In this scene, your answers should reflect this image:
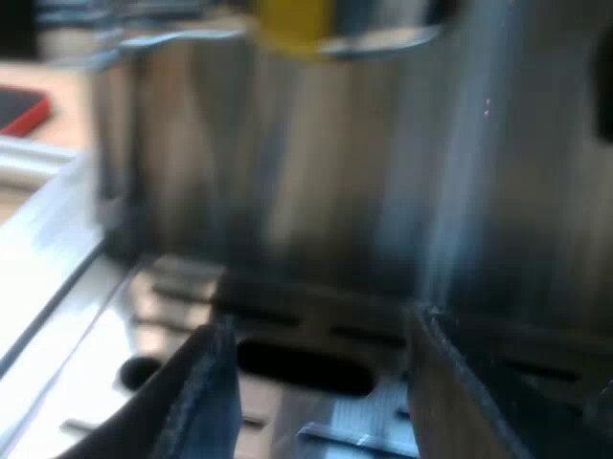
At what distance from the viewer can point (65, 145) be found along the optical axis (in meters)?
0.433

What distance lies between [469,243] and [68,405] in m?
0.158

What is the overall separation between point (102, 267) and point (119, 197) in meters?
0.044

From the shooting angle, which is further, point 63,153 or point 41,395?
point 63,153

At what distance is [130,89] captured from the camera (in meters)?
0.217

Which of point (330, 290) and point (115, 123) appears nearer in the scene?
point (115, 123)

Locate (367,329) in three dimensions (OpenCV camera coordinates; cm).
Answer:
(2.1, 3.7, 23.9)

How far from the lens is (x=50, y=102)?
46.0 cm

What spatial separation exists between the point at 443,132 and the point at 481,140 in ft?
0.043

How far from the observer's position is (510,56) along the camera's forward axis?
188 mm

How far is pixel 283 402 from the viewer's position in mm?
210

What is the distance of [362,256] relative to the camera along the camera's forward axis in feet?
0.797

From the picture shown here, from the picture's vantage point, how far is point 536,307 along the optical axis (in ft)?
0.781

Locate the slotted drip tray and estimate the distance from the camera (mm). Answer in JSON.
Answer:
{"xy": [306, 330], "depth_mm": 237}

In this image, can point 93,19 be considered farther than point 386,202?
No

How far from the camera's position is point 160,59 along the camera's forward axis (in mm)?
211

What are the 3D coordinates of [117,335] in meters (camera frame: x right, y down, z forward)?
(-0.077, 0.037, 0.229)

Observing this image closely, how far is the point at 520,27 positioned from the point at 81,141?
35.1 centimetres
